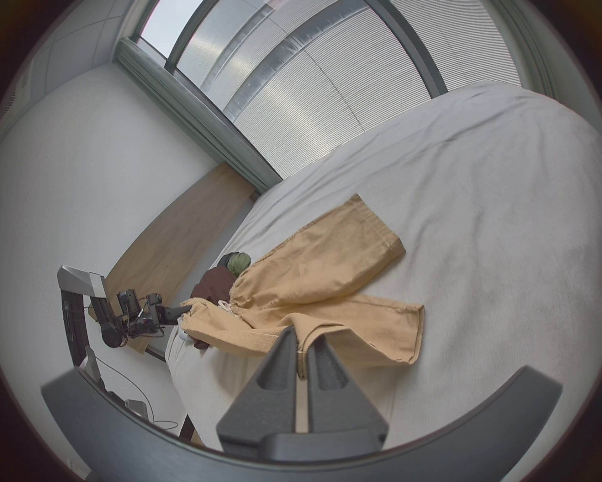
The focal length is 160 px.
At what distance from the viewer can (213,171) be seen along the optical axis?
120.3 cm

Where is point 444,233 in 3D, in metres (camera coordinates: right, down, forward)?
(0.214, -0.011, 0.191)

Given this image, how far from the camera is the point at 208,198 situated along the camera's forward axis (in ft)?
3.679

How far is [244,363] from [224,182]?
1.335m

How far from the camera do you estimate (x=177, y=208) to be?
935mm

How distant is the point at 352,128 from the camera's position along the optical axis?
0.950m

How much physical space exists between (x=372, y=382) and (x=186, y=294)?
3.433ft

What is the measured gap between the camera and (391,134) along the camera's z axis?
1.843 ft

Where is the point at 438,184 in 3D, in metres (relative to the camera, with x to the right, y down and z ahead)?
(0.271, -0.110, 0.247)

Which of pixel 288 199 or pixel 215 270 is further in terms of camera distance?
pixel 288 199

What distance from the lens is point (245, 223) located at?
3.533 ft

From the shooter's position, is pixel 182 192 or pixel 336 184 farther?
pixel 182 192

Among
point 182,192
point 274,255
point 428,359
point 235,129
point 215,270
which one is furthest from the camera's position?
point 235,129

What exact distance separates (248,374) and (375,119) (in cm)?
137.0

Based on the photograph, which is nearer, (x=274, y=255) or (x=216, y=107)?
(x=274, y=255)

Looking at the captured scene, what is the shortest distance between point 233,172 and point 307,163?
26.47 inches

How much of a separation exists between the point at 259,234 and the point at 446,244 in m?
0.680

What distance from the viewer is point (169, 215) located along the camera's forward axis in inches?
34.78

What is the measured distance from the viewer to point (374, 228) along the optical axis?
11.43 inches

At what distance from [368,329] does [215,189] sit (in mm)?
1363

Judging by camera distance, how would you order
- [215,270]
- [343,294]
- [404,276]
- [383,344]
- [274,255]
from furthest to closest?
[215,270]
[274,255]
[343,294]
[404,276]
[383,344]

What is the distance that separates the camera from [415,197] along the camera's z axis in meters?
0.272

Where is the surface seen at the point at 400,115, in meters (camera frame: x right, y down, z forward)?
(0.564, -0.705, 0.675)
